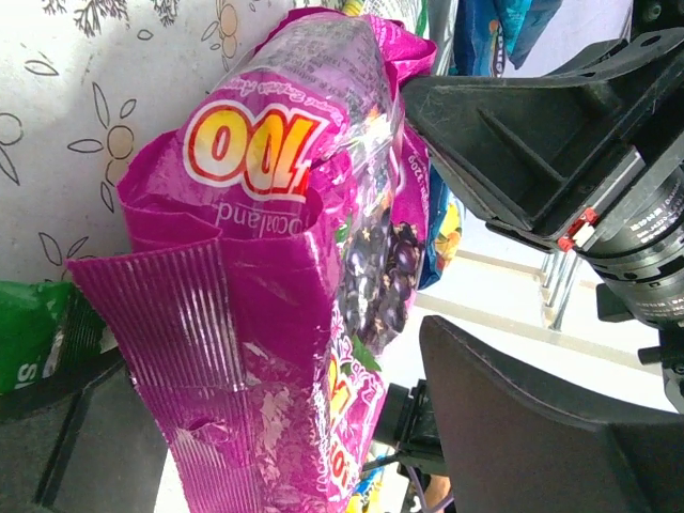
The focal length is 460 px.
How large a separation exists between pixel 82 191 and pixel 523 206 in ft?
0.55

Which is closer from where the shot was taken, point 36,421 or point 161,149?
point 36,421

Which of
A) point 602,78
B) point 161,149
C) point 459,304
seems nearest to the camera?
point 161,149

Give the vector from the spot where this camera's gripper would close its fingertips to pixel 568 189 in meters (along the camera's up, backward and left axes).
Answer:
(0.048, -0.048, -0.105)

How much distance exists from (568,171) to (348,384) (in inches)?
5.33

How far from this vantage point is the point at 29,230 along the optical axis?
9.8cm

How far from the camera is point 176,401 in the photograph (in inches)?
4.03

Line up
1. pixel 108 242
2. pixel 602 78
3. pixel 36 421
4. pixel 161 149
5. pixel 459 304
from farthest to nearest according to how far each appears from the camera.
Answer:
pixel 459 304 > pixel 602 78 > pixel 108 242 > pixel 161 149 > pixel 36 421

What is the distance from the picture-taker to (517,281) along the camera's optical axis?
1.956ft

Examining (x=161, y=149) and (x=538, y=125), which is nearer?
(x=161, y=149)

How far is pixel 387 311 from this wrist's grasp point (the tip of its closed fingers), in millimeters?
33

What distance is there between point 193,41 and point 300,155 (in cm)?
7.1

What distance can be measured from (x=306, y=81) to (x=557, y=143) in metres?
0.14

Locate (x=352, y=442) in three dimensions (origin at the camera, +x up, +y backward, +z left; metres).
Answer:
(-0.054, -0.132, -0.003)

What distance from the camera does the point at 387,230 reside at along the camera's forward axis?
0.532 feet

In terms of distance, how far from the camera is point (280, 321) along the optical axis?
0.295ft

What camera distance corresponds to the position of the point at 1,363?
80 millimetres

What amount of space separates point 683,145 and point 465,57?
26.4cm

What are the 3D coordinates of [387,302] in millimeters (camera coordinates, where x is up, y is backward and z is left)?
(-17, -167, -16)

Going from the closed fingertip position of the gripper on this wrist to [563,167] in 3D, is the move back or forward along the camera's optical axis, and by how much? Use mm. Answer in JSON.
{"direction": "forward", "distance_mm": 51}

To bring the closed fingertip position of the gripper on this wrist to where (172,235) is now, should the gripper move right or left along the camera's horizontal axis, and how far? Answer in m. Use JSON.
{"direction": "left", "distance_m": 0.022}

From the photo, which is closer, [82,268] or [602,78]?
[82,268]

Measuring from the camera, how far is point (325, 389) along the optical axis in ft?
0.35

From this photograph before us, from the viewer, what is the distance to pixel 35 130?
94 millimetres

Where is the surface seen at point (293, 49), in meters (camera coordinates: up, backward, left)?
(0.053, -0.117, 0.013)

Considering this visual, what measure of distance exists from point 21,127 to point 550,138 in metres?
0.19

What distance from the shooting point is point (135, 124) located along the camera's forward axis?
121 mm
